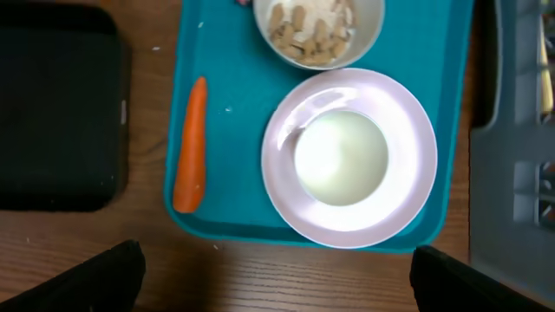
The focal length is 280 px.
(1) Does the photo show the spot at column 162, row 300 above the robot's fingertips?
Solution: No.
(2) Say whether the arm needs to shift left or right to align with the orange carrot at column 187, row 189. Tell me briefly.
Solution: Going by the photo, left.
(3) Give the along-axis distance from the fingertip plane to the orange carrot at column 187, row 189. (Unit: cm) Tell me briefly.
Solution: Roughly 16.2cm ahead of the tips.
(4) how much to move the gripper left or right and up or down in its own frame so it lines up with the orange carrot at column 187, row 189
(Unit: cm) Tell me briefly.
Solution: You'd move 8.8cm left and 7.8cm down.
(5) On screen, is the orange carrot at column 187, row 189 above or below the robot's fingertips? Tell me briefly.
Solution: The orange carrot at column 187, row 189 appears above the robot's fingertips in the frame.
